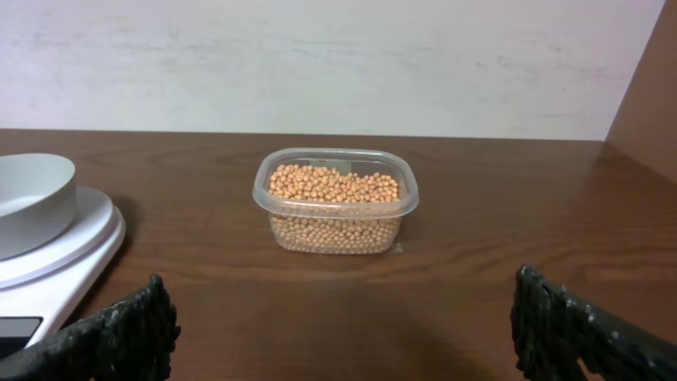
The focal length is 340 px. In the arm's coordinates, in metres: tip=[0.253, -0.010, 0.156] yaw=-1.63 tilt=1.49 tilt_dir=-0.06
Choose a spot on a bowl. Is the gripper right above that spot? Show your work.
Bowl: pixel (38, 207)
Spot straight below the gripper: below the image
Gap right in the image ≈ -0.237 m
Gap up in the image ≈ 0.160 m
Image right, in the arm's axes = (cos(yaw), sin(yaw)) = (cos(-1.63), sin(-1.63)) = (-0.059, -0.998)
Image up, in the arm's axes = (-sin(yaw), cos(yaw)) = (0.998, -0.059)
Move = gap right * image right + gap up * image up = -0.237 * (-0.059, -0.998) + 0.160 * (0.998, -0.059) = (0.174, 0.227) m
Goal = tip + move = (0.253, -0.010) + (0.174, 0.227) = (0.427, 0.217) m
Distance to move = sqrt(0.174^2 + 0.227^2) = 0.286 m
Lined up (within 0.02 m)? 0.286 >= 0.02, so no
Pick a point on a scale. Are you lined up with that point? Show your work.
Scale: pixel (50, 274)
Spot straight below the gripper: below the image
Gap right in the image ≈ -0.239 m
Gap up in the image ≈ 0.146 m
Image right, in the arm's axes = (cos(yaw), sin(yaw)) = (cos(-1.63), sin(-1.63)) = (-0.059, -0.998)
Image up, in the arm's axes = (-sin(yaw), cos(yaw)) = (0.998, -0.059)
Move = gap right * image right + gap up * image up = -0.239 * (-0.059, -0.998) + 0.146 * (0.998, -0.059) = (0.160, 0.230) m
Goal = tip + move = (0.253, -0.010) + (0.160, 0.230) = (0.413, 0.220) m
Distance to move = sqrt(0.160^2 + 0.230^2) = 0.280 m
Lined up (within 0.02 m)? 0.280 >= 0.02, so no
